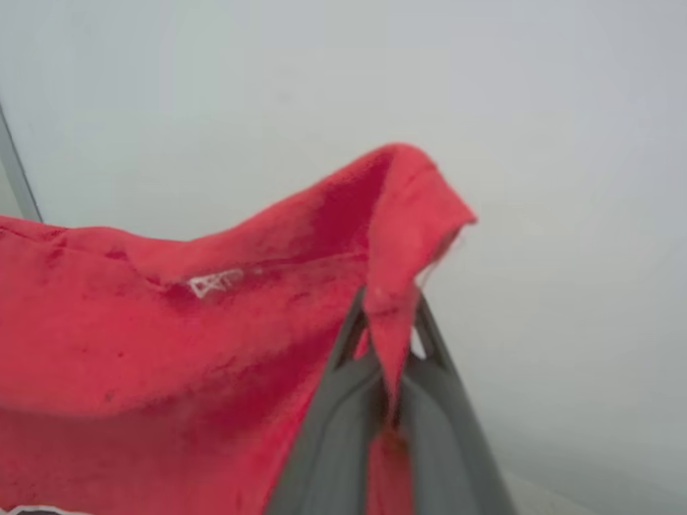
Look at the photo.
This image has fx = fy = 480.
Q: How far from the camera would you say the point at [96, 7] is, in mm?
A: 713 mm.
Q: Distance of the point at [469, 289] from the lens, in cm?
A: 54 cm.
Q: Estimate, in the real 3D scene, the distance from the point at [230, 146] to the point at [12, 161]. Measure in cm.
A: 66 cm.
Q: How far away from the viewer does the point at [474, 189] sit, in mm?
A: 495 mm.
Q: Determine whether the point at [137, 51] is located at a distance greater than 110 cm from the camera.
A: No.
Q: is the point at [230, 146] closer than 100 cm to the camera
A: Yes.
